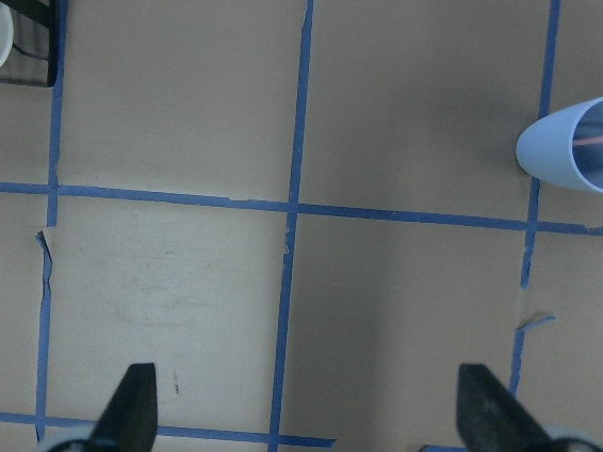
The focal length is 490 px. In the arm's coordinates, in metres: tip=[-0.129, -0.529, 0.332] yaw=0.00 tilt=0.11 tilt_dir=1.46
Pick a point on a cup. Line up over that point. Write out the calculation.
Cup: at (558, 148)
Spot straight below the gripper: (276, 253)
Gap right in the image ≈ 0.230 m
Gap up in the image ≈ 0.093 m
Image right, in the arm's axes = (cos(yaw), sin(yaw)) = (cos(0.00), sin(0.00)) = (1.000, 0.000)
Image up, in the arm's axes = (-sin(yaw), cos(yaw)) = (0.000, 1.000)
Move = gap right · image right + gap up · image up = 0.230 · (1.000, 0.000) + 0.093 · (0.000, 1.000) = (0.230, 0.093) m
New position = tip + move = (-0.129, -0.529) + (0.230, 0.093) = (0.101, -0.436) m
Length of the move = √(0.230² + 0.093²) = 0.248 m
Lined up already (within 0.02 m)? 0.248 ≥ 0.02, so no
